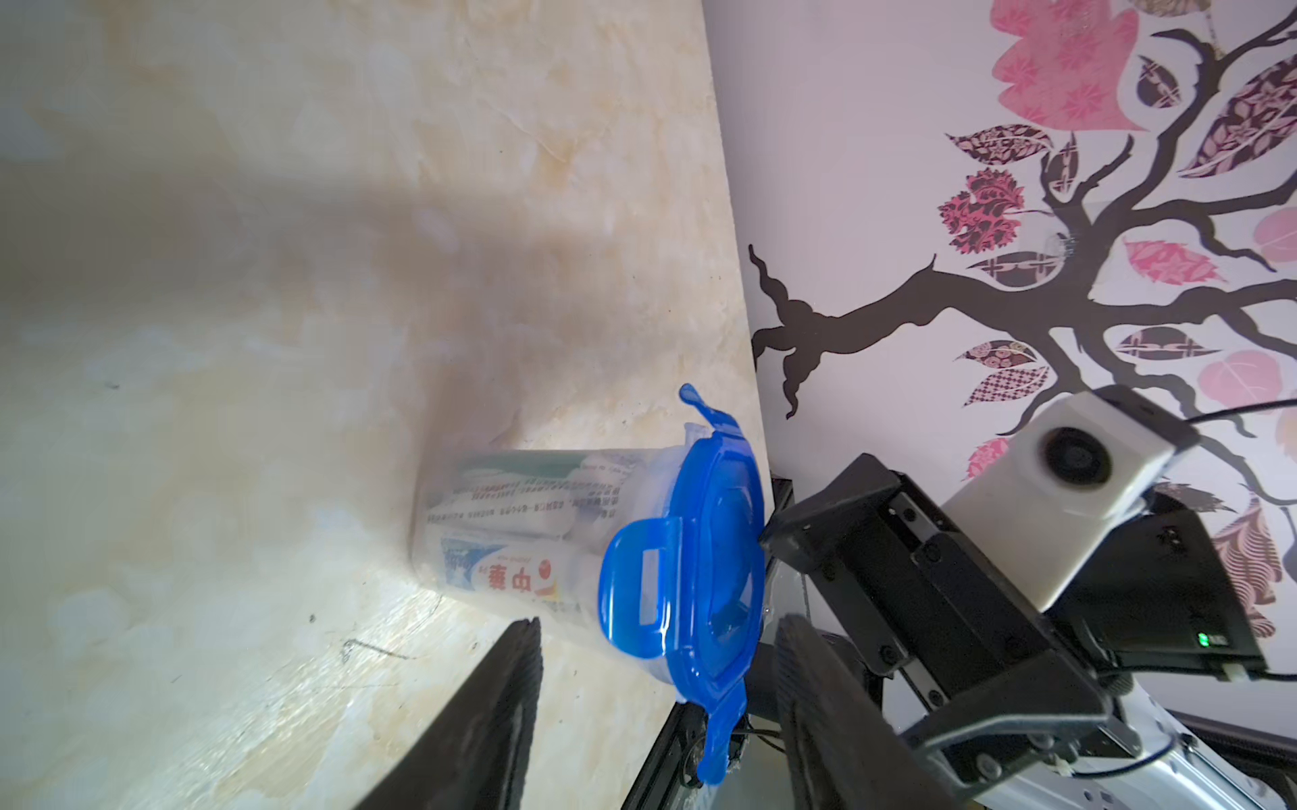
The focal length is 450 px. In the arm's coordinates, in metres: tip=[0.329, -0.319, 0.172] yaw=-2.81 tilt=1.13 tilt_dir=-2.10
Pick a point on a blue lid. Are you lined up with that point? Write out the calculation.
Blue lid: pixel (681, 578)
Where the gripper would land, going straight down: (312, 562)
Gap right in the picture ≈ 0.035 m
Gap up in the picture ≈ 0.005 m, ignoring height (the point only appears below the landing spot because of the viewpoint)
Picture right, in the arm's axes = (cos(yaw), sin(yaw)) = (cos(-2.81), sin(-2.81)) = (-0.946, -0.326)
Picture up, in the arm's axes = (-sin(yaw), cos(yaw)) = (0.326, -0.946)
Move = gap right × picture right + gap up × picture up = 0.035 × (-0.946, -0.326) + 0.005 × (0.326, -0.946) = (-0.031, -0.016) m
Goal = tip + move = (0.329, -0.319) + (-0.031, -0.016) = (0.298, -0.335) m
Length of the move = √((-0.031)² + (-0.016)²) = 0.035 m
Lined up (within 0.02 m)? 0.035 ≥ 0.02, so no
